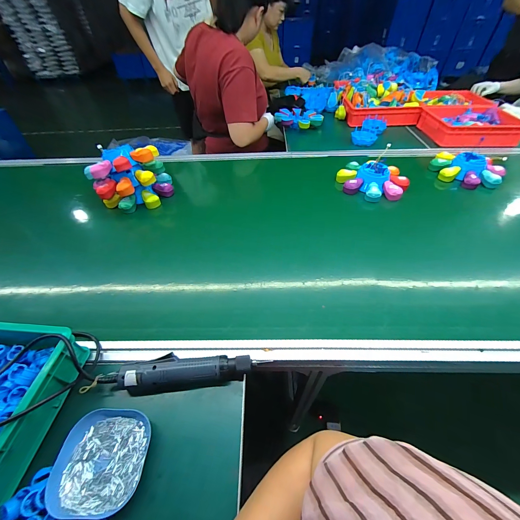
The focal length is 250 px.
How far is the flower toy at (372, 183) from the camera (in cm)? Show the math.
Opposite edges: (337, 171), (404, 192)
Real size parallel to the image plane ≈ 23.5 cm
Size in pixels = √((404 − 337)² + (192 − 171)²) = 70 px
Distance from the camera = focal length × real size / size in pixels = 250 × 23.5 / 70 = 83.9 cm
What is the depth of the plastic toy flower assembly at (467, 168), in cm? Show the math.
Opposite edges: (430, 160), (503, 178)
Real size parallel to the image plane ≈ 26.6 cm
Size in pixels = √((503 − 430)² + (178 − 160)²) = 75 px
Distance from the camera = focal length × real size / size in pixels = 250 × 26.6 / 75 = 88.7 cm
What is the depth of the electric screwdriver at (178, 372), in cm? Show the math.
Opposite edges: (104, 381), (270, 360)
Real size parallel to the image plane ≈ 29.6 cm
Size in pixels = √((270 − 104)² + (381 − 360)²) = 167 px
Distance from the camera = focal length × real size / size in pixels = 250 × 29.6 / 167 = 44.3 cm
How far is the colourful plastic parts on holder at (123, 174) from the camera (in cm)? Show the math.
Opposite edges: (85, 177), (171, 177)
Real size parallel to the image plane ≈ 27.6 cm
Size in pixels = 171 − 85 = 86 px
Distance from the camera = focal length × real size / size in pixels = 250 × 27.6 / 86 = 80.2 cm
